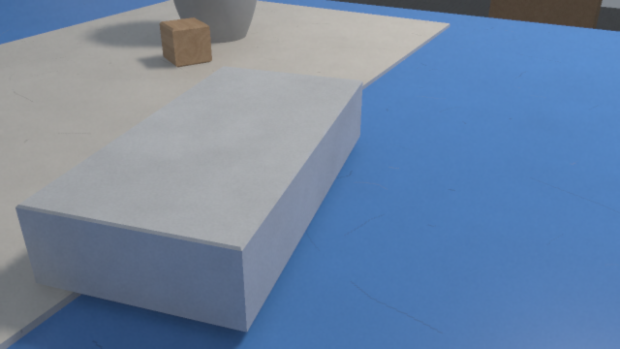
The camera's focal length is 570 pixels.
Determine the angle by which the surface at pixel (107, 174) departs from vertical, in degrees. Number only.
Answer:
90
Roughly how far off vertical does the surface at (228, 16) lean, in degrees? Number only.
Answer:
17
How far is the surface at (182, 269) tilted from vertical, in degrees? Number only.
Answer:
0
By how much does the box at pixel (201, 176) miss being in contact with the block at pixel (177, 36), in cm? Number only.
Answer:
11
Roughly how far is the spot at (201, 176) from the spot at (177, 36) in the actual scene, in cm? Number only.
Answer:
24
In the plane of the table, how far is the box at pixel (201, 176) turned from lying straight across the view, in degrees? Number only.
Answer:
73
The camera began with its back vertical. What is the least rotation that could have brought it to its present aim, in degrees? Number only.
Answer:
28
